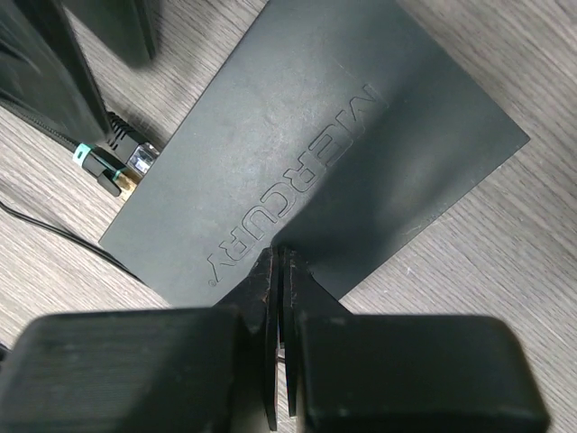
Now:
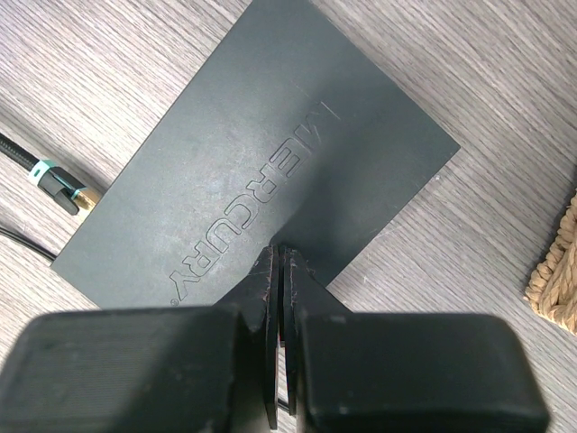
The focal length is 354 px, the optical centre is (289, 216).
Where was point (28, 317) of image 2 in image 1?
[85, 282]
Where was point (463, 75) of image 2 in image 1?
[545, 44]
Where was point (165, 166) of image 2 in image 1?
[201, 151]
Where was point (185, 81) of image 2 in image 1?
[223, 57]
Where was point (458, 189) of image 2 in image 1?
[522, 180]
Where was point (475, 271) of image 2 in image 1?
[533, 270]
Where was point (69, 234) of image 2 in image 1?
[116, 212]
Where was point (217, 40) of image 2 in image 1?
[255, 12]
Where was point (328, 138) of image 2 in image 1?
[373, 124]
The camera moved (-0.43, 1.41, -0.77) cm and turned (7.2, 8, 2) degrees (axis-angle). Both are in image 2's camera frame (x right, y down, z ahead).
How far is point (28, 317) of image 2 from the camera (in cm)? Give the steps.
Match in image 1: (85, 282)
Lens distortion: small
With the camera's turn undone = (85, 282) rotated by (-7.2, -8, -2) degrees = (7, 348)
Parallax in y = 348 − 317 = 31 px
Pixels from centre = 348 − 216 = 132 px
Depth = (focal length × move down − pixels from centre × move ahead) / parallax = (354 × 1.41 − 132 × (-0.77)) / 31 = (499.14 − (-101.64)) / 31 = 600.78 / 31 = 19.4 cm
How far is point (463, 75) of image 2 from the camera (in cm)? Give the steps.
Match in image 1: (545, 44)
Lens distortion: small
With the camera's turn undone = (545, 44) rotated by (-7.2, -8, -2) degrees = (462, 101)
Parallax in y = 101 − 75 = 26 px
Pixels from centre = 101 − 216 = -115 px
Depth = (focal length × move down − pixels from centre × move ahead) / parallax = (354 × 1.41 − (-115) × (-0.77)) / 26 = (499.14 − 88.55) / 26 = 410.59 / 26 = 15.8 cm
